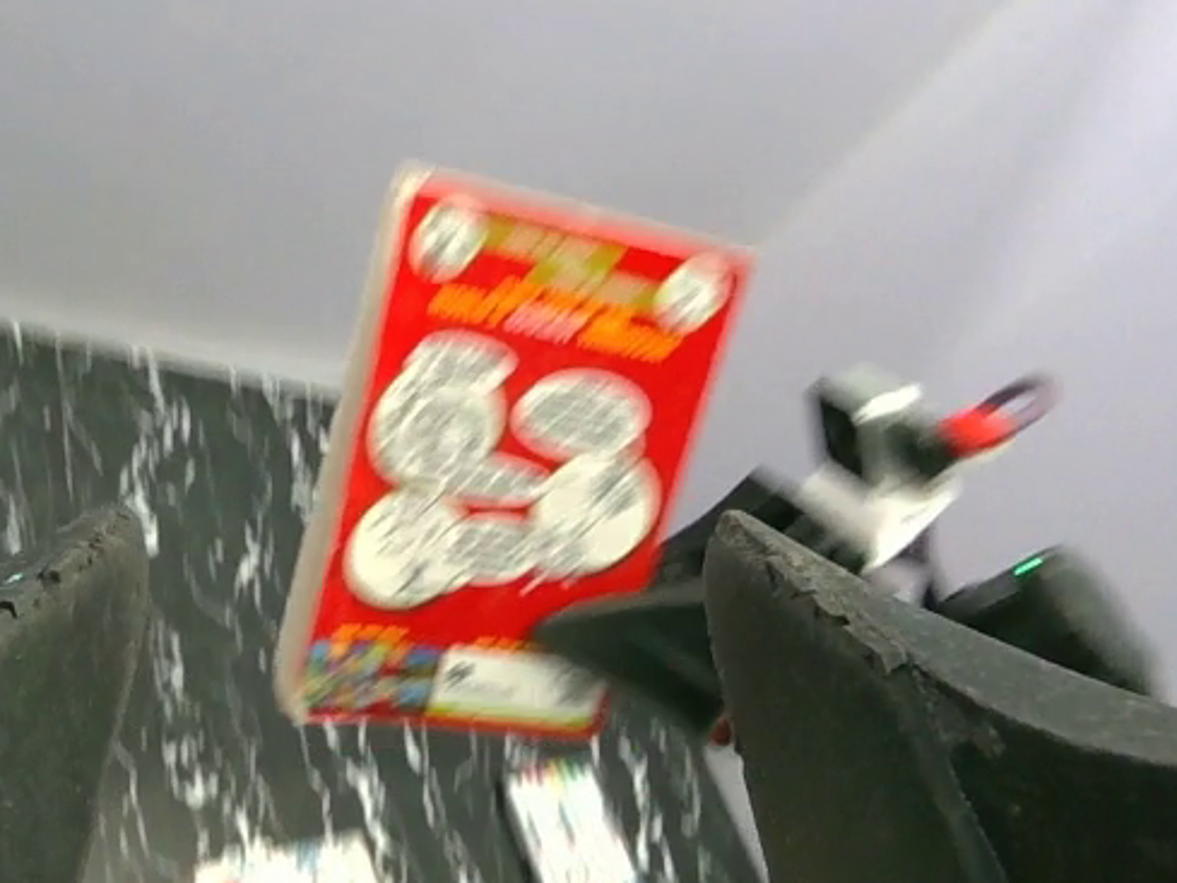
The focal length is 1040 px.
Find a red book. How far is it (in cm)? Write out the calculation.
Location: (545, 321)
Opposite edges: (446, 722), (576, 204)
Apparent size = √((576 - 446)² + (722 - 204)²) = 534 px
Real size ≈ 19.5 cm
Depth = focal length × real size / apparent size = 1040 × 19.5 / 534 = 38.0 cm
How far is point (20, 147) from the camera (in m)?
0.741
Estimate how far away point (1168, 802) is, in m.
0.057
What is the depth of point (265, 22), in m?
0.733
